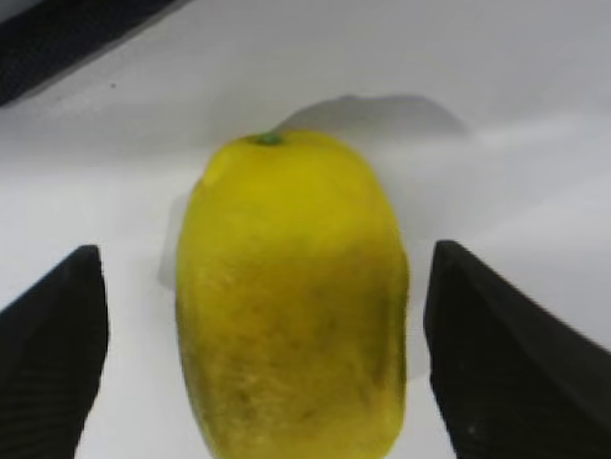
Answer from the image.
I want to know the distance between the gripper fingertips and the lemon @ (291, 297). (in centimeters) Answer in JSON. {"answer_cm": 1.0}
